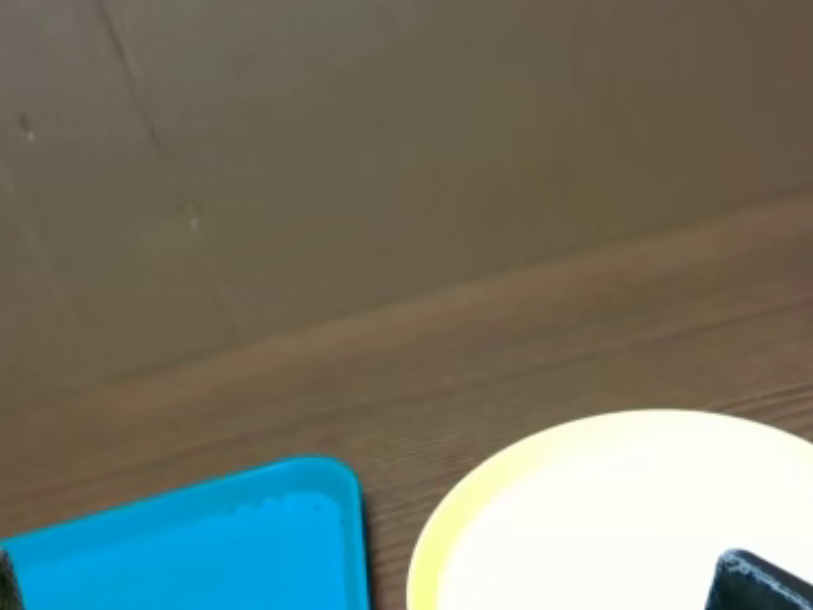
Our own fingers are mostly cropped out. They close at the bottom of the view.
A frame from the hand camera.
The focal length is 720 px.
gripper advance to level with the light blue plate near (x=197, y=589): 214 mm.
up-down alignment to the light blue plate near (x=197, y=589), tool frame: 209 mm down.
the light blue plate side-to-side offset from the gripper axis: 87 mm to the left.
